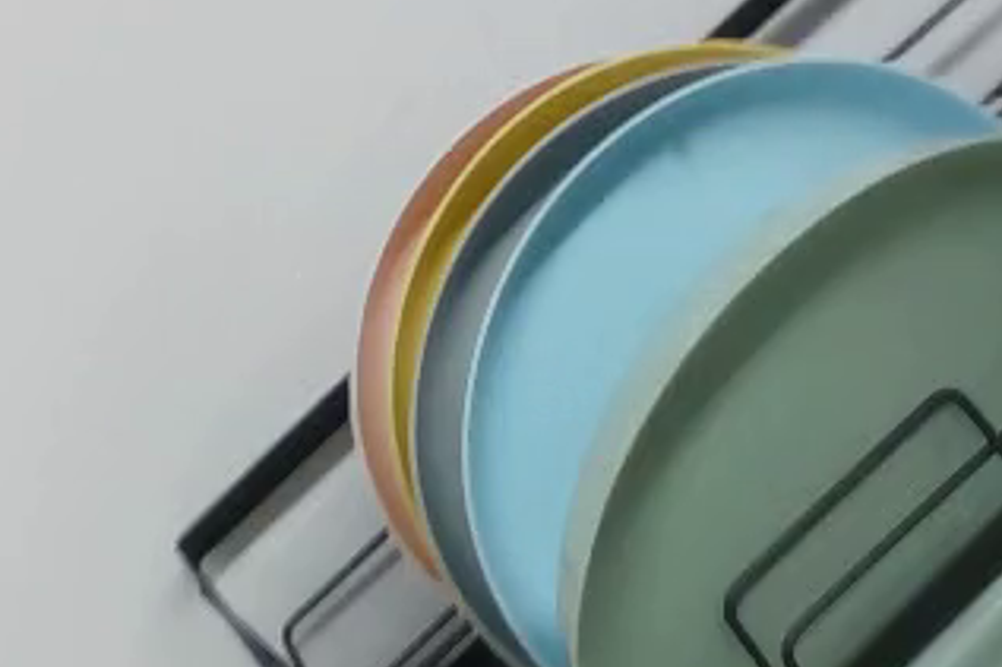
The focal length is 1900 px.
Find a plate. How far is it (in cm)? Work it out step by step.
Position in the image: (668, 194)
Edge pixels: (479, 550), (849, 65)
Apparent size = √((849 - 479)² + (550 - 65)²) = 610 px
True size ≈ 16.1 cm
Depth = focal length × true size / apparent size = 1900 × 16.1 / 610 = 50.1 cm
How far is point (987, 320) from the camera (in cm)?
50.2
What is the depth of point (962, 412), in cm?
51.0
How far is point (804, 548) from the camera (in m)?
0.506
